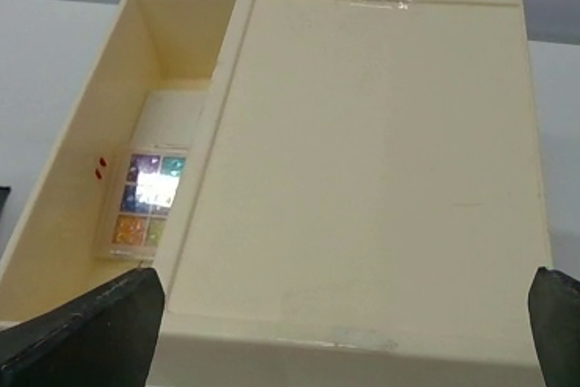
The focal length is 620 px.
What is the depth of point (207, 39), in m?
0.393
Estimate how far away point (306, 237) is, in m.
0.269
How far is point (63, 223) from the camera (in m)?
0.305
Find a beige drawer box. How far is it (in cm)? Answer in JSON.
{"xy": [355, 240], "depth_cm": 26.7}
